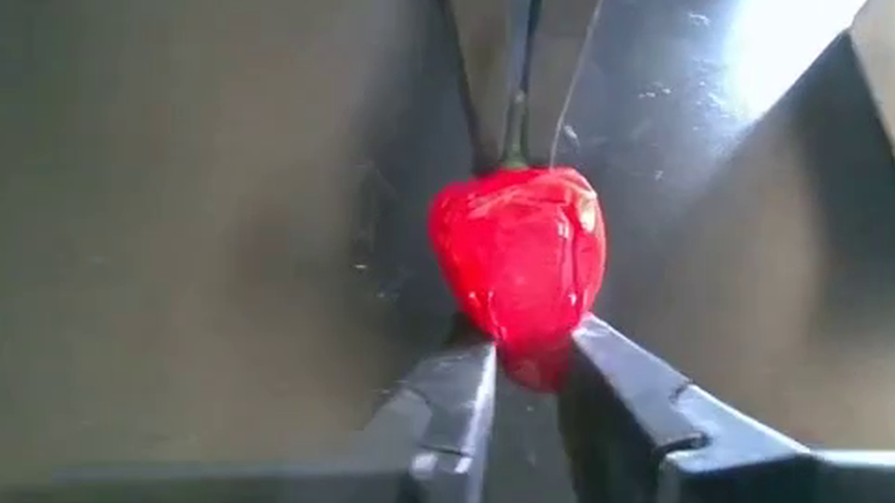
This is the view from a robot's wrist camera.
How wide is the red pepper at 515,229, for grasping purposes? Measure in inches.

I'd put it at 1.0 in.

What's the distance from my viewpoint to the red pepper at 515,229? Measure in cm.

Estimated at 9.6 cm.

